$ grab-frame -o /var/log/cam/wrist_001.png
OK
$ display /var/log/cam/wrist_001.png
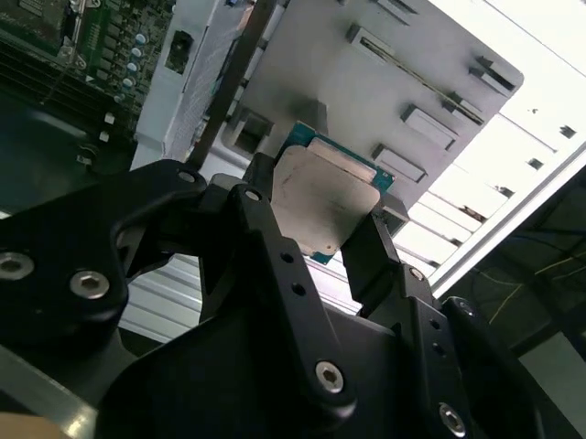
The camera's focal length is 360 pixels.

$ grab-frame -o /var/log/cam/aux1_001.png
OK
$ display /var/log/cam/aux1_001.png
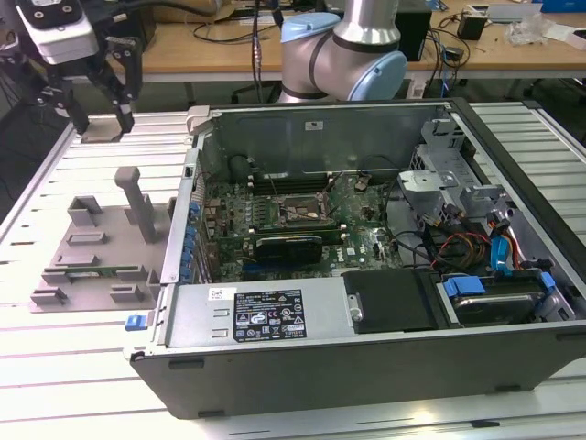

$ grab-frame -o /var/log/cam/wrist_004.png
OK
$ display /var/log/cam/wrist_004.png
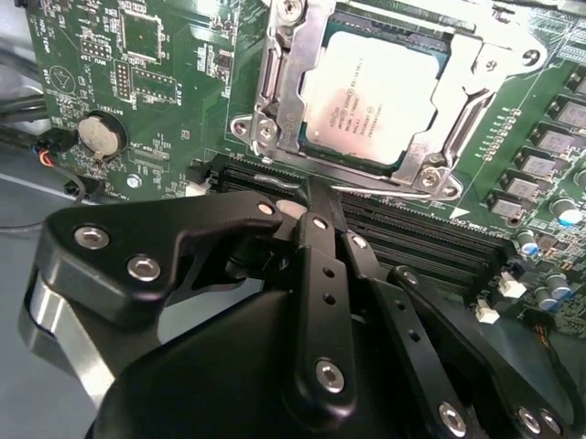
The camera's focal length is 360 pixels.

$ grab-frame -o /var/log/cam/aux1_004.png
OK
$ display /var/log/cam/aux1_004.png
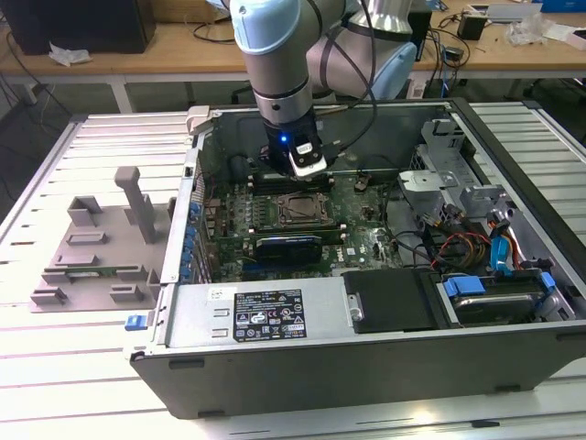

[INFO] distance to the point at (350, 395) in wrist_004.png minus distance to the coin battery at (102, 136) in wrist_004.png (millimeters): -106
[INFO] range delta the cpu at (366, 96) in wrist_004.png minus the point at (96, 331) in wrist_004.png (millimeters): 66
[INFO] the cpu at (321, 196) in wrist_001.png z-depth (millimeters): 146
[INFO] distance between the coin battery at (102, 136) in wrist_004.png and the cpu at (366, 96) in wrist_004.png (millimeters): 122
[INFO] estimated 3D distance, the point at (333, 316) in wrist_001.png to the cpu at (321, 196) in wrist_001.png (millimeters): 67
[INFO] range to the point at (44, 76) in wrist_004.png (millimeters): 164
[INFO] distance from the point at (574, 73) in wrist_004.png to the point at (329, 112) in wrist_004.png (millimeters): 83
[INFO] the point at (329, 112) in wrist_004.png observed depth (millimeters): 139
